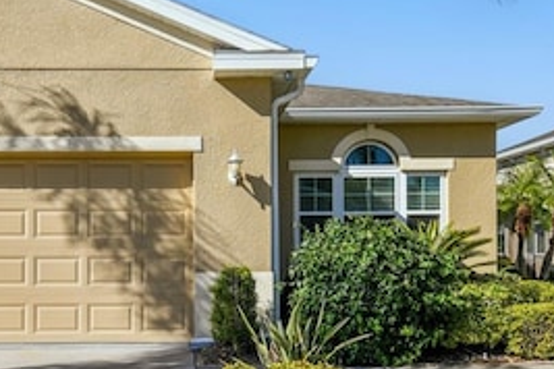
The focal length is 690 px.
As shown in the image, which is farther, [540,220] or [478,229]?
[540,220]

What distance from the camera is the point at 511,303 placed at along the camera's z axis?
10.4 metres

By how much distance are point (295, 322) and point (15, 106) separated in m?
5.53

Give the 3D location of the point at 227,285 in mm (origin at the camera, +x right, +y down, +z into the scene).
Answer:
(-665, 1328, 8904)

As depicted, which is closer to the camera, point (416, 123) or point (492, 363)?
point (492, 363)

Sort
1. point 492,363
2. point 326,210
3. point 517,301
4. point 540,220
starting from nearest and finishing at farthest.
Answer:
point 492,363 < point 517,301 < point 326,210 < point 540,220

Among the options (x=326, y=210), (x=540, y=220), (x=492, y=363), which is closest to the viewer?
(x=492, y=363)

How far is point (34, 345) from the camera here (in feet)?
29.7

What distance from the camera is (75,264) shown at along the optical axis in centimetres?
933

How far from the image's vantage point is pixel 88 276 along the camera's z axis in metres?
9.35

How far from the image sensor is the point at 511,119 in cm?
1331

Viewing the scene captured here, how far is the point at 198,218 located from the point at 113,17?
3018mm

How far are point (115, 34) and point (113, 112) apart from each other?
1089 millimetres

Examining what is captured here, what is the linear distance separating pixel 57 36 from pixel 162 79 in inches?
62.0

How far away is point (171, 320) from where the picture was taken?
31.3 feet

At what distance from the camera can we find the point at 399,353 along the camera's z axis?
8.25 metres

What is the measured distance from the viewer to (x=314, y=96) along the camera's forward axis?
15.2m

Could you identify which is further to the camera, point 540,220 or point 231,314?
point 540,220

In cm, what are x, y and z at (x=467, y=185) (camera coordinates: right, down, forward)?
(344, 6, 1320)

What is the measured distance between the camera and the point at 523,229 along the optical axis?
61.1ft

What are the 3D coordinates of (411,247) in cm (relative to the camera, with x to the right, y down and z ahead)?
(159, 78, 850)

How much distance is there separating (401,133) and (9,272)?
7.50m

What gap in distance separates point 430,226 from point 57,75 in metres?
6.76
